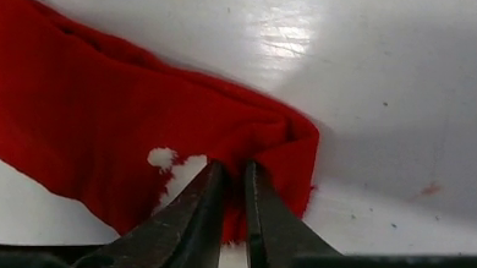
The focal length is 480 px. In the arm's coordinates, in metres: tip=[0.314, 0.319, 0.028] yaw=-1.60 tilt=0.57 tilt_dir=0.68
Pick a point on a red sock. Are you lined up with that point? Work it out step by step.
Red sock: at (73, 105)
Where the gripper would land: (241, 166)
Gap right in the picture ~ -0.065 m
Gap up in the picture ~ 0.010 m
Picture right, in the arm's axes = (cos(yaw), sin(yaw)) = (cos(-1.60), sin(-1.60)) = (-0.029, -1.000)
Picture up, in the arm's axes = (-sin(yaw), cos(yaw)) = (1.000, -0.029)
Move = gap right * picture right + gap up * picture up = -0.065 * (-0.029, -1.000) + 0.010 * (1.000, -0.029) = (0.012, 0.065) m
New position = tip + move = (0.314, 0.319) + (0.012, 0.065) = (0.326, 0.384) m
Distance to move = sqrt(0.012**2 + 0.065**2) = 0.066 m
Lined up (within 0.02 m)? 0.066 >= 0.02, so no
